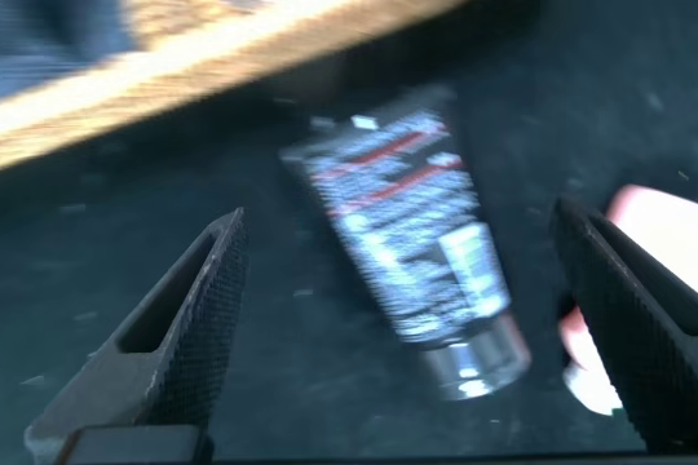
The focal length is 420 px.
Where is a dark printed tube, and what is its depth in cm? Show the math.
Location: (381, 169)
Edges: (362, 115), (500, 387)
Span in pixels = sqrt((500 - 362)^2 + (387 - 115)^2) = 305 px
Physical span ≈ 13.0 cm
Depth = focal length * physical span / span in pixels = 420 * 13.0 / 305 = 17.9 cm
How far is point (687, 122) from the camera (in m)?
0.199
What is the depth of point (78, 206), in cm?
18.1
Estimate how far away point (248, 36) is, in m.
0.114
